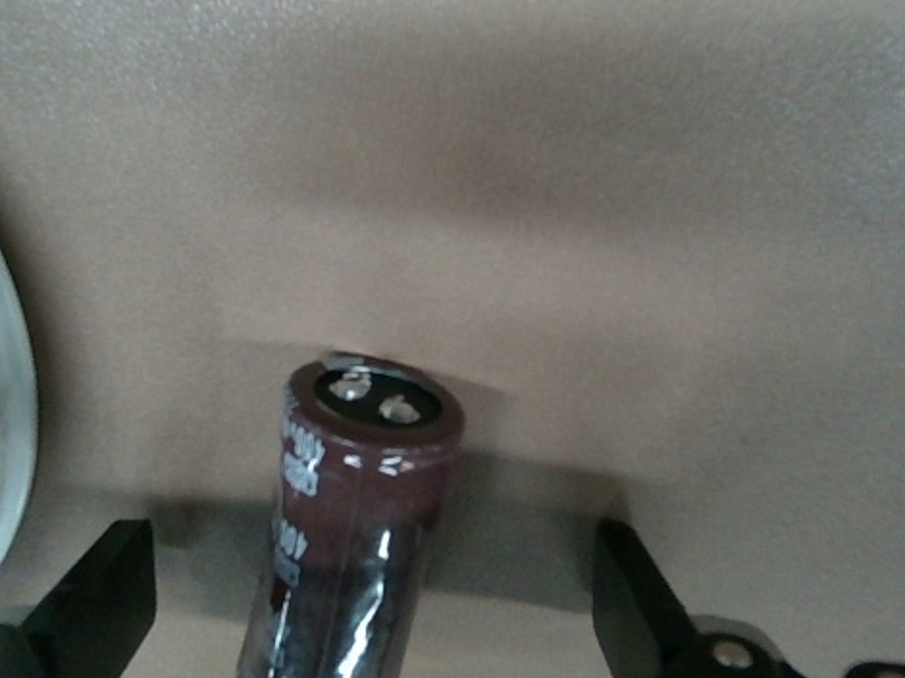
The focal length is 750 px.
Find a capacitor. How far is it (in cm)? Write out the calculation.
Position in the image: (372, 428)
Edges: (269, 538), (425, 564)
Span in the image = √((425 − 269)² + (564 − 538)²) = 158 px
Physical span ≈ 2.6 cm
Depth = focal length × physical span ÷ span in the image = 750 × 2.6 ÷ 158 = 12.3 cm
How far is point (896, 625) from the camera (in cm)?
14.2
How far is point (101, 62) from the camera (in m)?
0.123
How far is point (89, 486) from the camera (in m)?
0.148
